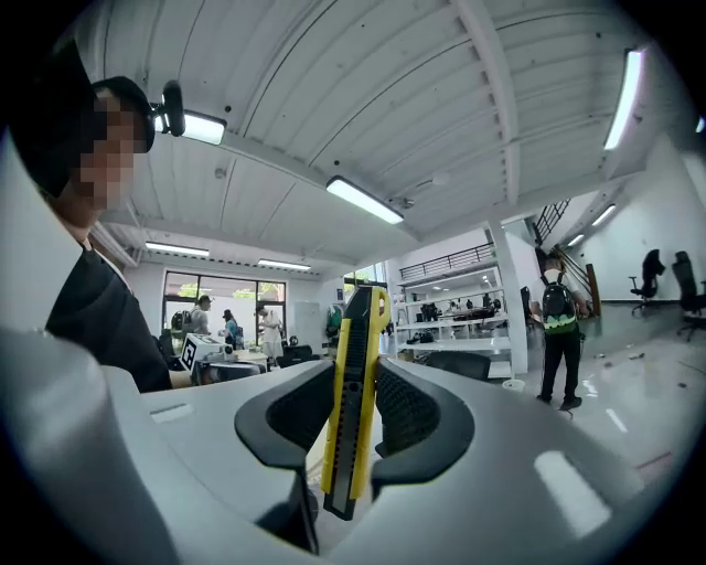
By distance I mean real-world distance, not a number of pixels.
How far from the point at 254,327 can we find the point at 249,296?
3.071 feet

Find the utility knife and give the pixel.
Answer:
(354, 398)

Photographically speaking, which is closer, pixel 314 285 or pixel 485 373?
pixel 485 373

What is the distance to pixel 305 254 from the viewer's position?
11.930 ft

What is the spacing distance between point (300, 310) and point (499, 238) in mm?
5129

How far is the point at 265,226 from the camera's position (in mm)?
2623

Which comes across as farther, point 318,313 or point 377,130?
point 318,313

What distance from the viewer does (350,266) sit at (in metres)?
4.819

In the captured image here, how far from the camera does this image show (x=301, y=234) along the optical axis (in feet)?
10.043

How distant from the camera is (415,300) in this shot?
10.721 ft

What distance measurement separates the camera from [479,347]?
2.078m

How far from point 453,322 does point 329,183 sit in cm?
264.3

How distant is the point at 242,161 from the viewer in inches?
52.76

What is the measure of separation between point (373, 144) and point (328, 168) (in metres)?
0.565

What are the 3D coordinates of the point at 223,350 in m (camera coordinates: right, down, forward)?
(-0.263, 0.141, 0.269)

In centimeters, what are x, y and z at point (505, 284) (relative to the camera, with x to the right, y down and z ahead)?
(240.5, 6.3, 211.3)

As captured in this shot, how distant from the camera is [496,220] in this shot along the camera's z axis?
2308 mm

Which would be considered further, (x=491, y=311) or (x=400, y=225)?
(x=400, y=225)
